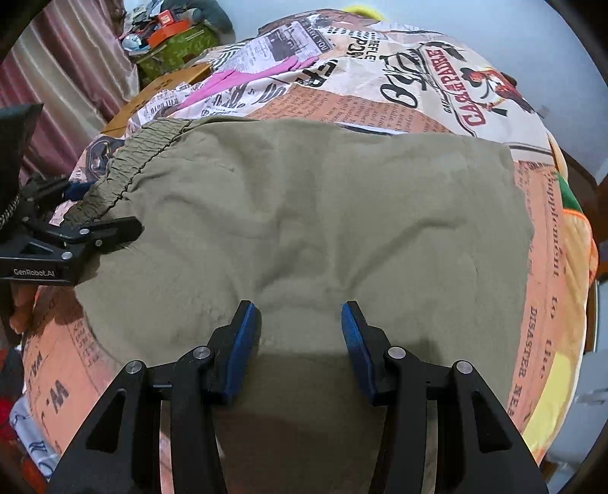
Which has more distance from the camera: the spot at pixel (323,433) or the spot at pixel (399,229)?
The spot at pixel (399,229), it's more distant.
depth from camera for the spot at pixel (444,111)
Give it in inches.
The spot at pixel (444,111) sits about 8.9 in away.
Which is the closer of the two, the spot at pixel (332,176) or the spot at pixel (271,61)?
The spot at pixel (332,176), by the look of it.
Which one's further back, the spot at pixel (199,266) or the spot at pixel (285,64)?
The spot at pixel (285,64) sits farther back.
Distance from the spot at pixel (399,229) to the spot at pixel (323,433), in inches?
4.8 in
